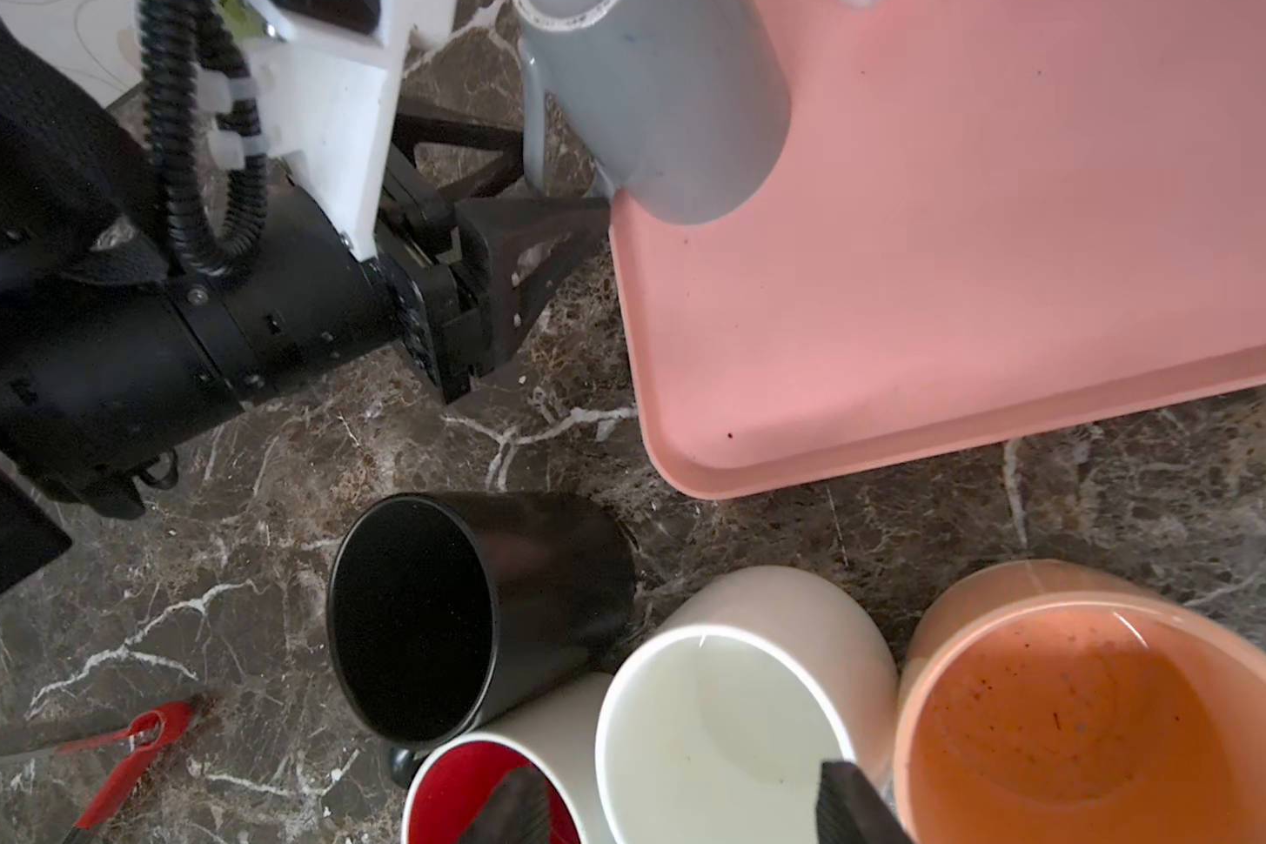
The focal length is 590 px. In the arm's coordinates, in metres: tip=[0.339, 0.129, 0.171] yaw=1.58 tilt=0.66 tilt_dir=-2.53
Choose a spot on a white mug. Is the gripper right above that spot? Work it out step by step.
White mug: pixel (802, 644)
Where the gripper would land: (781, 675)
Error right in the picture ≈ 0.004 m
Error up in the picture ≈ 0.006 m
Picture right, in the arm's axes = (cos(yaw), sin(yaw)) = (cos(1.58), sin(1.58)) = (-0.009, 1.000)
Picture up, in the arm's axes = (-sin(yaw), cos(yaw)) = (-1.000, -0.009)
Move = error right * picture right + error up * picture up = 0.004 * (-0.009, 1.000) + 0.006 * (-1.000, -0.009) = (-0.006, 0.004) m
New position = tip + move = (0.339, 0.129) + (-0.006, 0.004) = (0.333, 0.133) m
Distance to move = sqrt((-0.006)^2 + 0.004^2) = 0.007 m
Lined up (within 0.02 m)? 0.007 < 0.02, so yes
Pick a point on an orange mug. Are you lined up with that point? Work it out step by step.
Orange mug: pixel (1139, 807)
Where the gripper would land: (781, 675)
Error right in the picture ≈ 0.097 m
Error up in the picture ≈ -0.047 m
Picture right, in the arm's axes = (cos(yaw), sin(yaw)) = (cos(1.58), sin(1.58)) = (-0.009, 1.000)
Picture up, in the arm's axes = (-sin(yaw), cos(yaw)) = (-1.000, -0.009)
Move = error right * picture right + error up * picture up = 0.097 * (-0.009, 1.000) + (-0.047) * (-1.000, -0.009) = (0.046, 0.097) m
New position = tip + move = (0.339, 0.129) + (0.046, 0.097) = (0.385, 0.226) m
Distance to move = sqrt(0.046^2 + 0.097^2) = 0.107 m
Lined up (within 0.02 m)? 0.107 >= 0.02, so no
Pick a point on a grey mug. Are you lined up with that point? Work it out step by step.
Grey mug: pixel (646, 42)
Where the gripper would land: (781, 675)
Error right in the picture ≈ -0.041 m
Error up in the picture ≈ 0.183 m
Picture right, in the arm's axes = (cos(yaw), sin(yaw)) = (cos(1.58), sin(1.58)) = (-0.009, 1.000)
Picture up, in the arm's axes = (-sin(yaw), cos(yaw)) = (-1.000, -0.009)
Move = error right * picture right + error up * picture up = -0.041 * (-0.009, 1.000) + 0.183 * (-1.000, -0.009) = (-0.183, -0.043) m
New position = tip + move = (0.339, 0.129) + (-0.183, -0.043) = (0.156, 0.086) m
Distance to move = sqrt((-0.183)^2 + (-0.043)^2) = 0.188 m
Lined up (within 0.02 m)? 0.188 >= 0.02, so no
